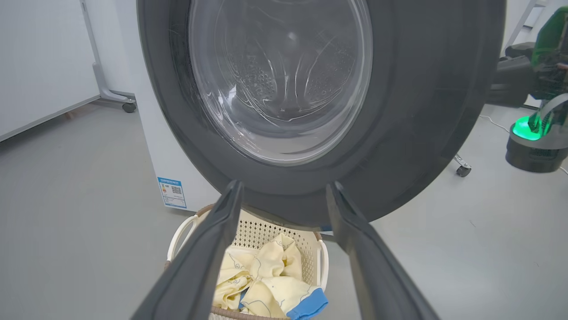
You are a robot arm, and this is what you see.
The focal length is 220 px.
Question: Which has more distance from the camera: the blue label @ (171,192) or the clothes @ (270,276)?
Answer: the blue label

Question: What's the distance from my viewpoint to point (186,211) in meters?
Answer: 0.659 meters

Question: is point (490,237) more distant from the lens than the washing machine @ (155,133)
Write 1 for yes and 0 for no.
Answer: 1

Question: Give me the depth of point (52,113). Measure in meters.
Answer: 0.906 meters

